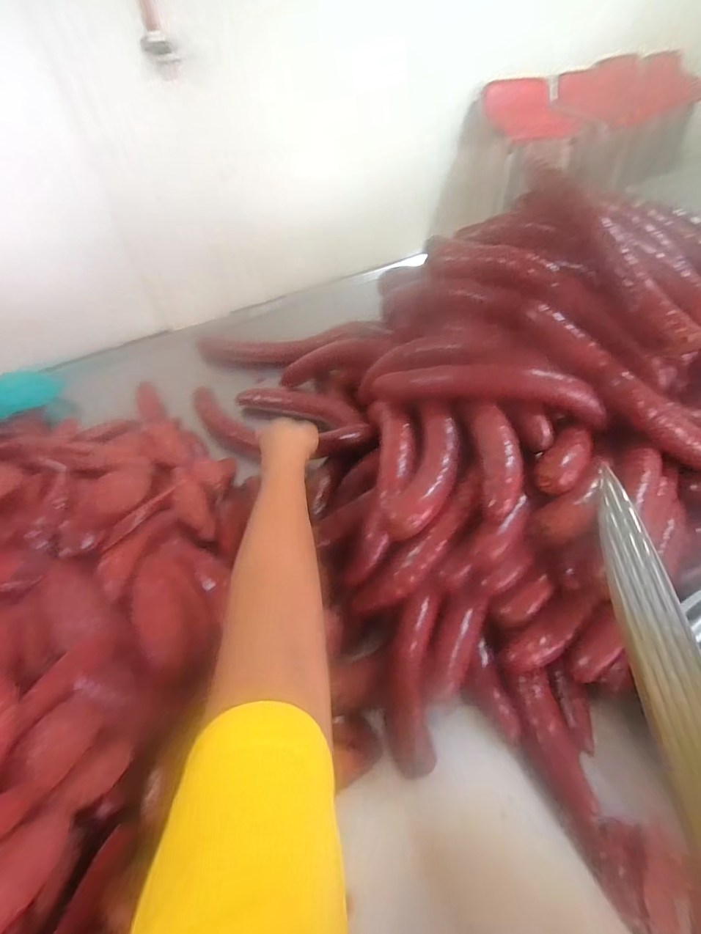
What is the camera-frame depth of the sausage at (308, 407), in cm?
62.1
